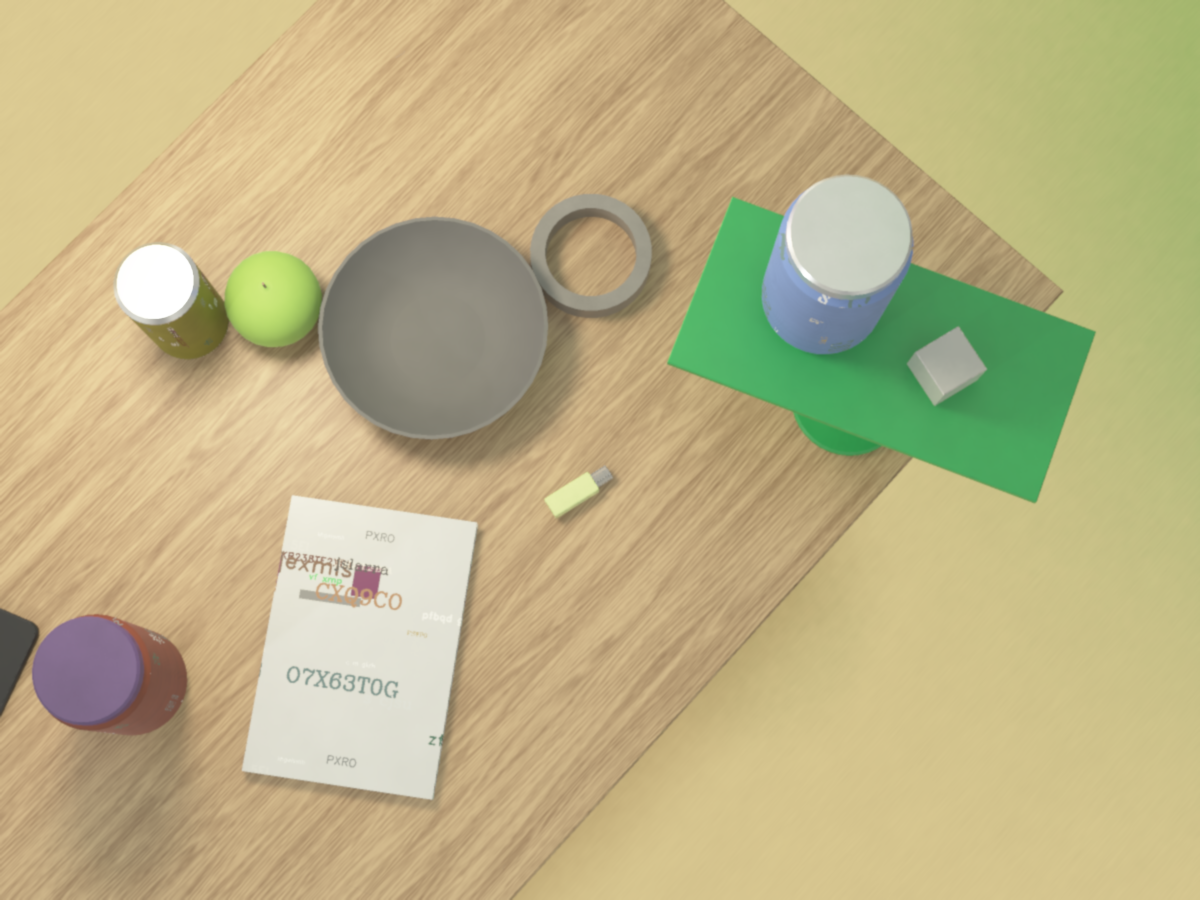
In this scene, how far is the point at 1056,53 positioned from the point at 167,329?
4.628ft

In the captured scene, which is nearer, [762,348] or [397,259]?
[762,348]

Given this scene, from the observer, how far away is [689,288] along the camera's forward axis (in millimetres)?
1508

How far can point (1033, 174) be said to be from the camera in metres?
2.331

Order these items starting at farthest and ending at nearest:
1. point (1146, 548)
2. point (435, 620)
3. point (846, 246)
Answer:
1. point (1146, 548)
2. point (435, 620)
3. point (846, 246)

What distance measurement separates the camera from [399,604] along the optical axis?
4.747 feet

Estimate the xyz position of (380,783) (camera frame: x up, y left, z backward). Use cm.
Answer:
(-26.3, 17.3, -142.0)

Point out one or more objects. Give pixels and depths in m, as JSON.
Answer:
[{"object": "bowl", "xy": [433, 327], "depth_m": 1.497}, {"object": "book", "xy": [361, 647], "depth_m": 1.440}]

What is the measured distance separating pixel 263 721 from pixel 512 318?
38.3 centimetres

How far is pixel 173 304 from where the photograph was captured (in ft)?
4.523

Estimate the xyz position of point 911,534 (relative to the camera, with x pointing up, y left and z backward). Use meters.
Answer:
(-0.105, -0.388, -2.244)

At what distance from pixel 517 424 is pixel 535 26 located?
0.350 metres

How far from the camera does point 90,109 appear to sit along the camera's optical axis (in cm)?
234.7

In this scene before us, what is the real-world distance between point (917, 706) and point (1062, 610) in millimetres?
218

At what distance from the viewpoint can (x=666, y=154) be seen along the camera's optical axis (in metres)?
1.530

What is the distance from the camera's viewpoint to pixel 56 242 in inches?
91.08

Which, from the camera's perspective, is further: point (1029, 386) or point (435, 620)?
point (435, 620)

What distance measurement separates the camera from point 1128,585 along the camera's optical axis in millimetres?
2232
